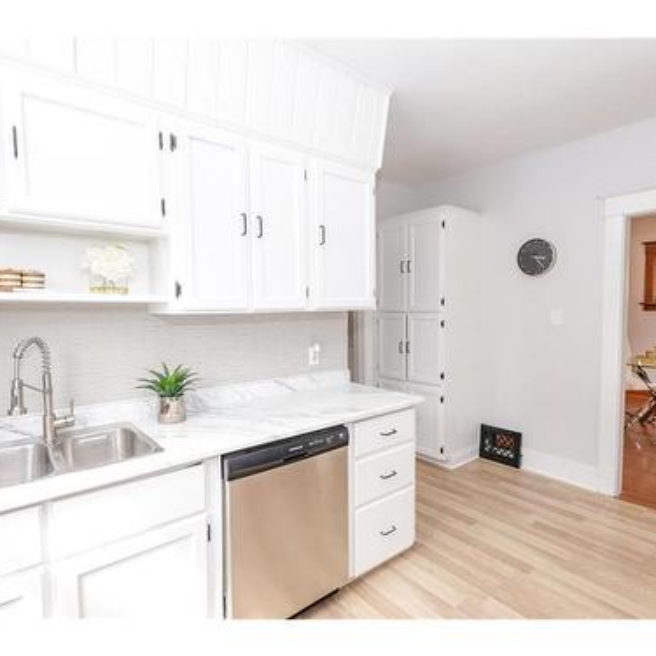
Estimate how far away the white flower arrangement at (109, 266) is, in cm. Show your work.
Endpoints: (84, 267), (134, 267)
Physical size: about 20.0 cm
Apparent size = 134 - 84 = 50 px
Focal length: about 400 px
Distance from the camera = focal length * physical size / apparent size = 400 * 20.0 / 50 = 160.0 cm
